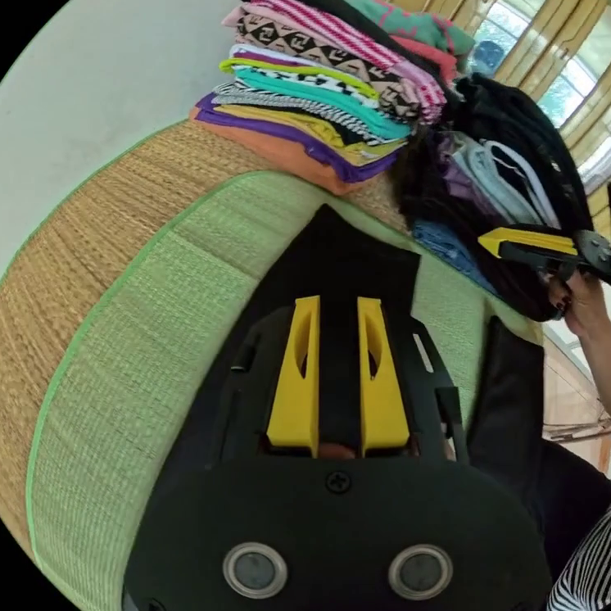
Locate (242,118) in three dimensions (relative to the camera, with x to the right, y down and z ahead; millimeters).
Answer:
(-123, -329, 327)

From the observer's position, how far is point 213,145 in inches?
14.28

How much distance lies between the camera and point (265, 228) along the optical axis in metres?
0.299

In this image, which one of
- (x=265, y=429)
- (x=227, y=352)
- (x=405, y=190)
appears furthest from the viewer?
(x=405, y=190)

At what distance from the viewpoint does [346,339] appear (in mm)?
240

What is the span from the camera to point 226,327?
235mm

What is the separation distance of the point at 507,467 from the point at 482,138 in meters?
0.461

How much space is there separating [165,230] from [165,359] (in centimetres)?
16.9

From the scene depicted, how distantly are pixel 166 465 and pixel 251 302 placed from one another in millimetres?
189

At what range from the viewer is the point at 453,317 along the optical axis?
0.945ft

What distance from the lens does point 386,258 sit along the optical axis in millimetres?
302

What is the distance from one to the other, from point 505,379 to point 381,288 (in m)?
0.245

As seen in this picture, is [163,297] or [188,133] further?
[188,133]

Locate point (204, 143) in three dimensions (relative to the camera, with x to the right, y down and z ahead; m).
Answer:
(-0.205, -0.306, 0.362)

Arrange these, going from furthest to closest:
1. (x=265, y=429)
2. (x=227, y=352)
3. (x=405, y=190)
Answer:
(x=405, y=190) > (x=227, y=352) > (x=265, y=429)

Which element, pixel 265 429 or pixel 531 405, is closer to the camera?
pixel 265 429

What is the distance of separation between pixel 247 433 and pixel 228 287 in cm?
21.0

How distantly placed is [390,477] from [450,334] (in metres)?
0.291

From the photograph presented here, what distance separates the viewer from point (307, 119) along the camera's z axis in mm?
292

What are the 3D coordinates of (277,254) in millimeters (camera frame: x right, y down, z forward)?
(-36, -64, 284)

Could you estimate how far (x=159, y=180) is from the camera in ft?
1.004

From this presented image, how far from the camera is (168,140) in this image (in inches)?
13.95

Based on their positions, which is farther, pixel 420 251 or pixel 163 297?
pixel 420 251
